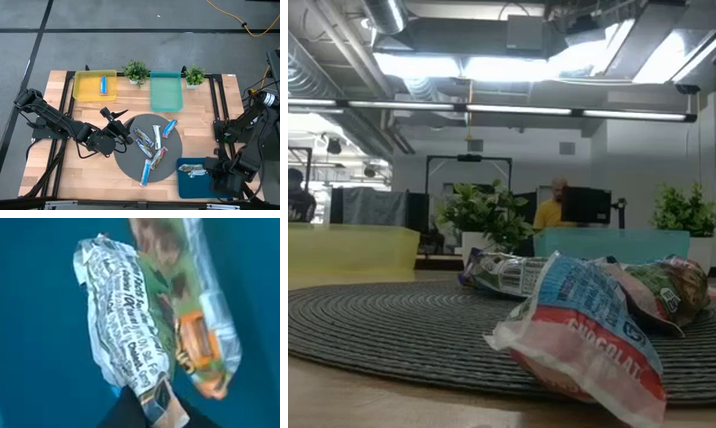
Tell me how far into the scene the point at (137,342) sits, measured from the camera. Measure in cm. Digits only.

9.9

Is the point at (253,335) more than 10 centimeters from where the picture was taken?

yes

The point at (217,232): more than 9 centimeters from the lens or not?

yes

